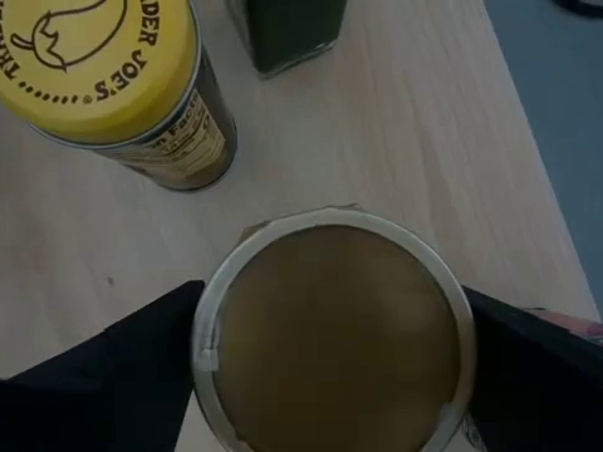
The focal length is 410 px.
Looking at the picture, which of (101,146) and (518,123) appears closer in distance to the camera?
(101,146)

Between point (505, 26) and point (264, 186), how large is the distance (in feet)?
3.98

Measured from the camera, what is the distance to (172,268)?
333 millimetres

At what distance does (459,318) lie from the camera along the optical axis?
0.271 feet

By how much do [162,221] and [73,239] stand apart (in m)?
0.08

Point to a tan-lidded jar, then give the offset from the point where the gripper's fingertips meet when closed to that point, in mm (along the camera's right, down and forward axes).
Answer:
(331, 332), offset (0, 2, -29)

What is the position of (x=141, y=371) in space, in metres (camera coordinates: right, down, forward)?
(-0.027, 0.024, 0.066)

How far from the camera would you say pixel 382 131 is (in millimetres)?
198

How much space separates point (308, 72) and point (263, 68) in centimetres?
2.3

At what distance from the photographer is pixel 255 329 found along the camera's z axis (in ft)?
0.26

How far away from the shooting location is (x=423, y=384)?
0.265 feet

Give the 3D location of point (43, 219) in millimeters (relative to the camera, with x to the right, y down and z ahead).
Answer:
(-217, -6, 330)

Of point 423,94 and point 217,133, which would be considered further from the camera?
point 423,94

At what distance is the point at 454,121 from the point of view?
200 millimetres

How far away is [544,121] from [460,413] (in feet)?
4.13

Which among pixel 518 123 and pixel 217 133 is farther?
pixel 518 123

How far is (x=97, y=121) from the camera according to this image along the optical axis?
88mm

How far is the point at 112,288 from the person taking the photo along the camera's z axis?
0.33 m
